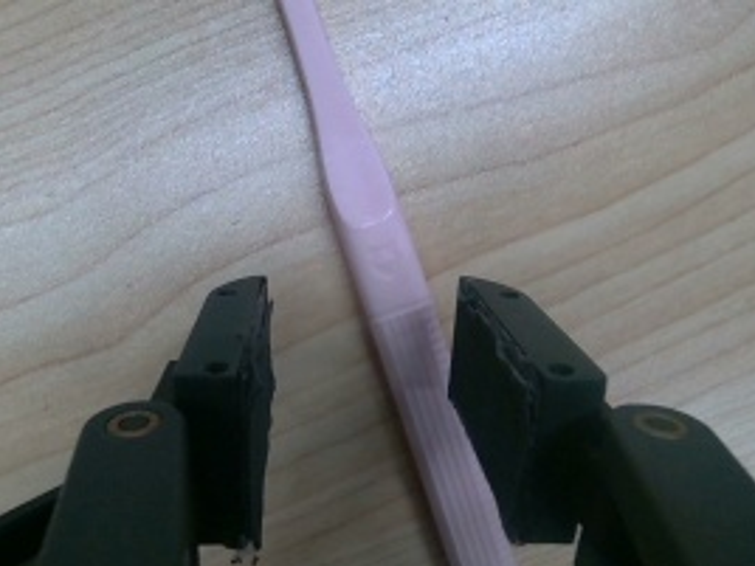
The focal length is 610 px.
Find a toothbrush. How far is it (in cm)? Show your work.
Pixel: (367, 215)
Edge pixels: (379, 348), (440, 328)
Span in pixels = √((440 - 379)² + (348 - 328)²) = 64 px
Actual span ≈ 1.3 cm
Distance from the camera = focal length · actual span / span in pixels = 610 · 1.3 / 64 = 12.4 cm
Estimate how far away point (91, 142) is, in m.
0.113
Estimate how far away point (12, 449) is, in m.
0.118
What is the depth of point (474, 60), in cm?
11.7
